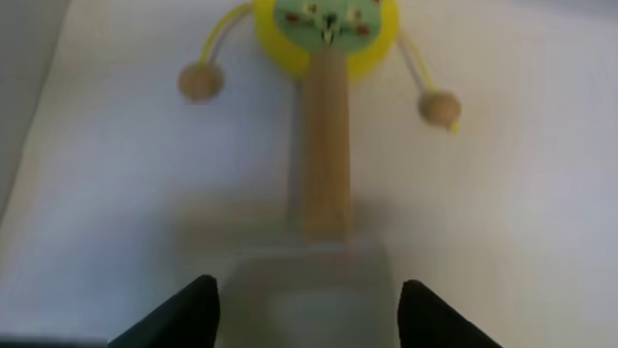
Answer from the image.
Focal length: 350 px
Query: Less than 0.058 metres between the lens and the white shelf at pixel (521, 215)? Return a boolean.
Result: false
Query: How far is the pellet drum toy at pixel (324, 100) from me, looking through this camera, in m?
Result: 0.11 metres
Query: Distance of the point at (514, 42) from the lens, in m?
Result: 0.14 metres
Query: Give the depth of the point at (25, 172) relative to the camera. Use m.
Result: 0.10 metres
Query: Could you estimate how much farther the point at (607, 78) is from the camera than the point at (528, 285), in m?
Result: 0.03 metres
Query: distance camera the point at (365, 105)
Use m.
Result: 0.13 metres
